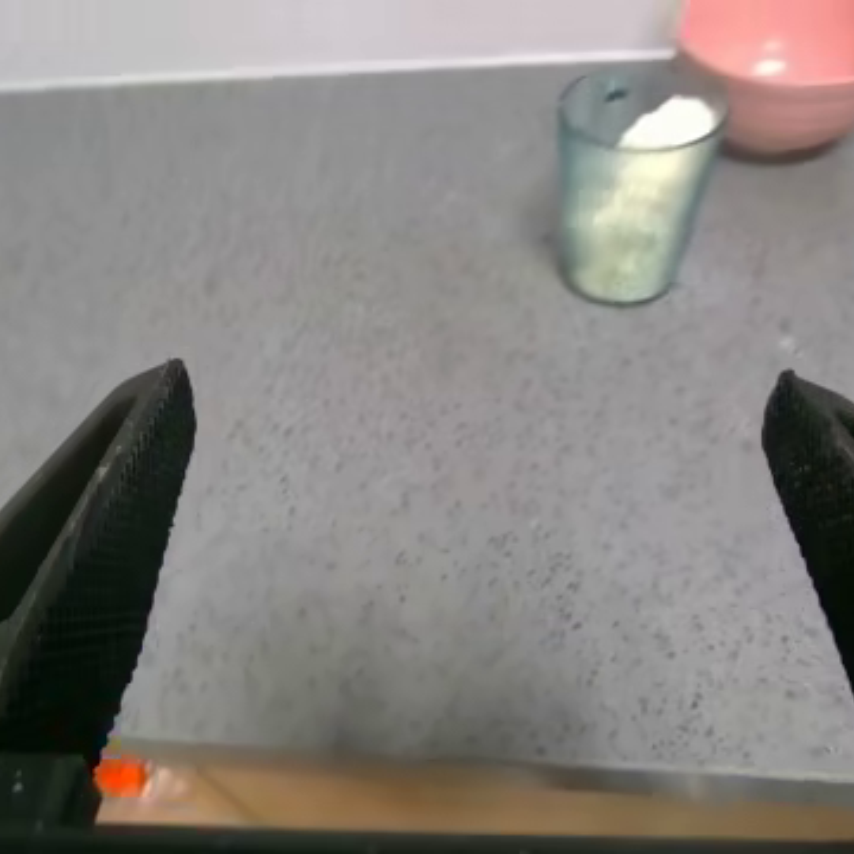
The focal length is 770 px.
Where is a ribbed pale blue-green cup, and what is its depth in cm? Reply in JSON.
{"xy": [632, 188], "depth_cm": 39.0}
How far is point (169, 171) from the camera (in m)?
0.592
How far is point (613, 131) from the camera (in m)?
0.436
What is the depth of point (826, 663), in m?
0.314
